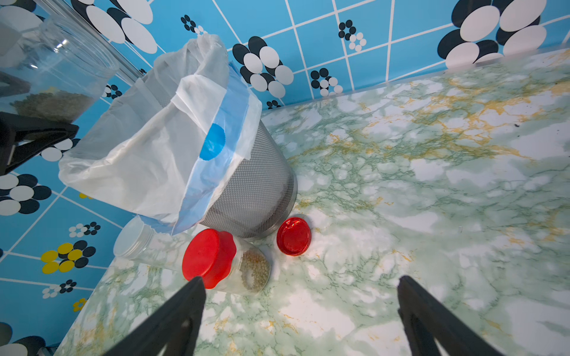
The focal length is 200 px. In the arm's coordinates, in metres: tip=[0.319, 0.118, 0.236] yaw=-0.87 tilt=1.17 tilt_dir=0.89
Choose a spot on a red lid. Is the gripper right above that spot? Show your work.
Red lid: pixel (210, 251)
Where the gripper would land: (365, 322)
Offset right in the image ≈ -0.167 m
Offset up in the image ≈ 0.066 m
Image right, in the arm's axes = (cos(yaw), sin(yaw)) = (cos(-0.87), sin(-0.87)) = (0.645, -0.764)
Image up, in the arm's axes = (-sin(yaw), cos(yaw)) = (0.764, 0.645)
Move = offset right × image right + offset up × image up = -0.167 × (0.645, -0.764) + 0.066 × (0.764, 0.645) = (-0.057, 0.170) m
Target = tip + move = (0.319, 0.118) + (-0.057, 0.170) = (0.262, 0.288) m
Distance to move = √((-0.057)² + 0.170²) = 0.179 m
Lined up (within 0.02 m)? 0.179 ≥ 0.02, so no
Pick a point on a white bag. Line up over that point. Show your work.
White bag: pixel (143, 163)
Where the gripper would land: (365, 322)
Offset right in the image ≈ -0.154 m
Offset up in the image ≈ 0.105 m
Image right, in the arm's axes = (cos(yaw), sin(yaw)) = (cos(-0.87), sin(-0.87)) = (0.645, -0.764)
Image up, in the arm's axes = (-sin(yaw), cos(yaw)) = (0.764, 0.645)
Move = offset right × image right + offset up × image up = -0.154 × (0.645, -0.764) + 0.105 × (0.764, 0.645) = (-0.019, 0.185) m
Target = tip + move = (0.319, 0.118) + (-0.019, 0.185) = (0.300, 0.303) m
Distance to move = √((-0.019)² + 0.185²) = 0.186 m
Lined up before the move (within 0.02 m)? 0.186 ≥ 0.02, so no
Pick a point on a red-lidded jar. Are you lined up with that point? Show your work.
Red-lidded jar: pixel (230, 263)
Where the gripper would land: (365, 322)
Offset right in the image ≈ -0.152 m
Offset up in the image ≈ 0.057 m
Image right, in the arm's axes = (cos(yaw), sin(yaw)) = (cos(-0.87), sin(-0.87)) = (0.645, -0.764)
Image up, in the arm's axes = (-sin(yaw), cos(yaw)) = (0.764, 0.645)
Move = offset right × image right + offset up × image up = -0.152 × (0.645, -0.764) + 0.057 × (0.764, 0.645) = (-0.054, 0.153) m
Target = tip + move = (0.319, 0.118) + (-0.054, 0.153) = (0.265, 0.271) m
Distance to move = √((-0.054)² + 0.153²) = 0.162 m
Lined up (within 0.02 m)? 0.162 ≥ 0.02, so no
